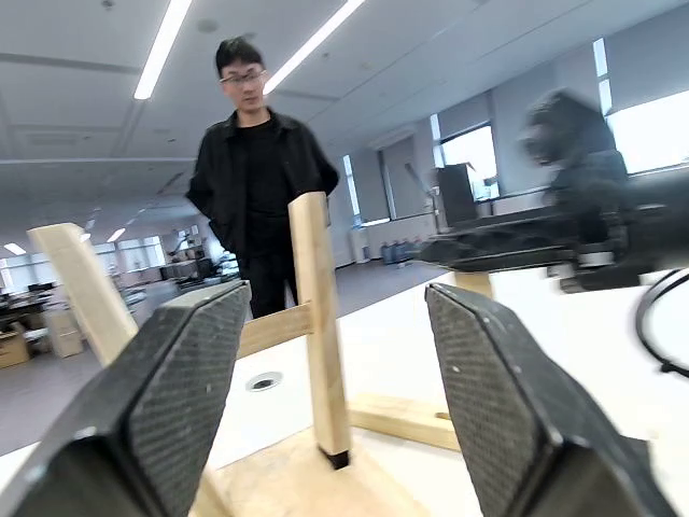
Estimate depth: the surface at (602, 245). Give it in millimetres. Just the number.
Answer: 150
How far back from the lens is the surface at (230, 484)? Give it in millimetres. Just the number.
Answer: 243
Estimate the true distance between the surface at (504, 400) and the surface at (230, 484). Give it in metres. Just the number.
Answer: 0.254
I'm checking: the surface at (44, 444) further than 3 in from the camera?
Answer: No.
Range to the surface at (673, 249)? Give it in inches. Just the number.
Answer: 5.6
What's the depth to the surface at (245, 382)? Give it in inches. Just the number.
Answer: 19.0
